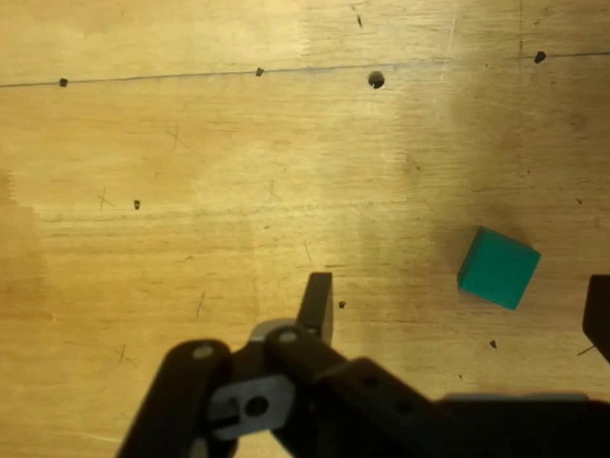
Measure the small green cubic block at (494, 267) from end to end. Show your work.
Actual size ≈ 3.5 cm
Edge pixels: (467, 255), (528, 282)
Size in pixels = √((528 − 467)² + (282 − 255)²) = 67 px
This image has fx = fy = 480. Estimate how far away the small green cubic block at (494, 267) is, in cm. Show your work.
Depth = focal length × actual size ÷ size in pixels = 480 × 3.5 ÷ 67 = 25.1 cm
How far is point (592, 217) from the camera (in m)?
0.266
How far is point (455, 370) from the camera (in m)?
0.286
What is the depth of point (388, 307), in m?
0.287
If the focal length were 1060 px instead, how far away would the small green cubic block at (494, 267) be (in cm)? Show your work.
Depth = focal length × actual size ÷ size in pixels = 1060 × 3.5 ÷ 67 = 55.4 cm
